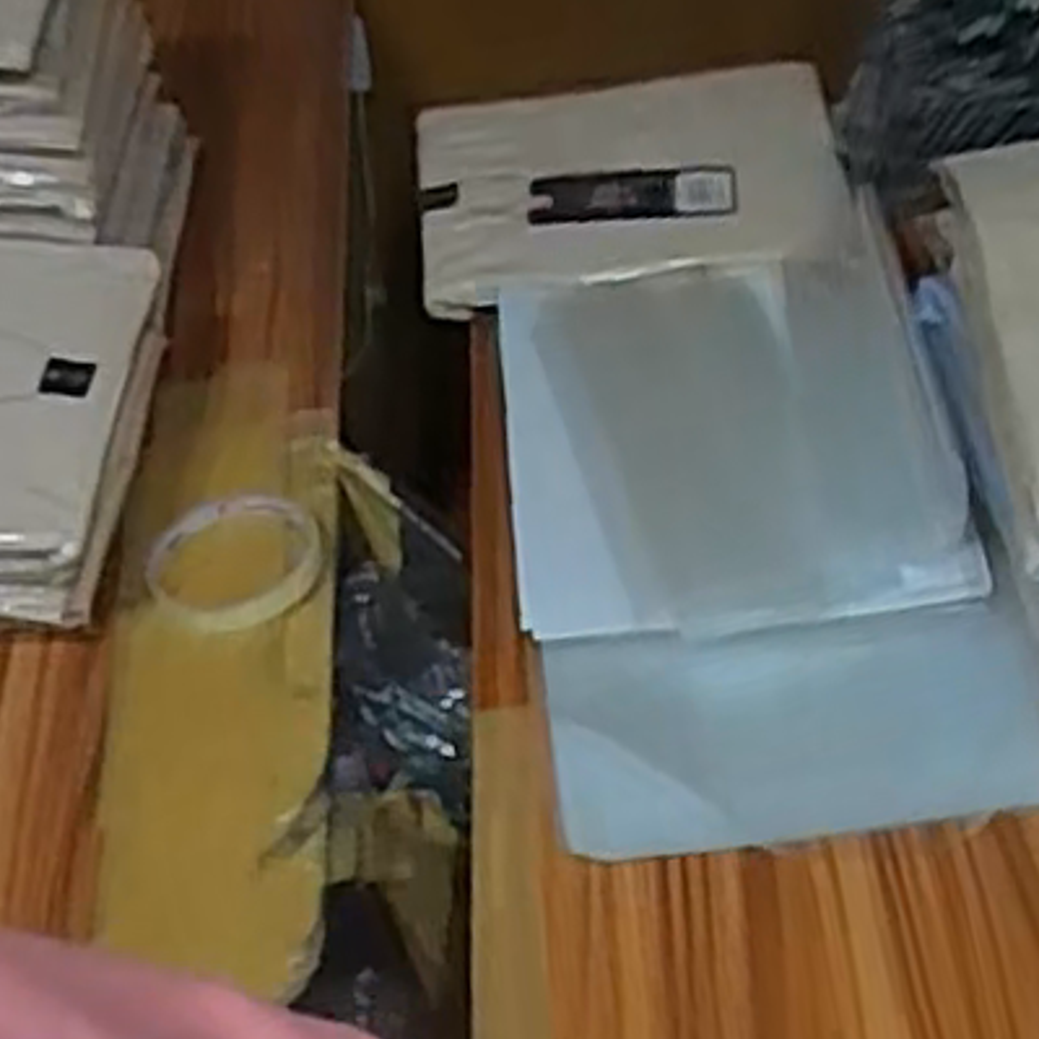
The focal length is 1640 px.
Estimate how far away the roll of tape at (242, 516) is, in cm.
79.3
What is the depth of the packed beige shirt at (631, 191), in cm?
97.7
